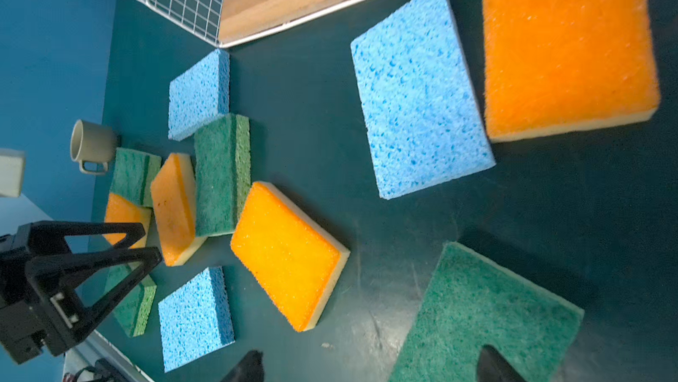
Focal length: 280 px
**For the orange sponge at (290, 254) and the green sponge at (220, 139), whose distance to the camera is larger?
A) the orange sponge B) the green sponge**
B

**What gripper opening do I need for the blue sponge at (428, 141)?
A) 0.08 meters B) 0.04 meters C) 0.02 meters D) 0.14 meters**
A

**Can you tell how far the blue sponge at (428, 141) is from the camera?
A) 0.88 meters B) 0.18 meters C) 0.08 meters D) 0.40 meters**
B

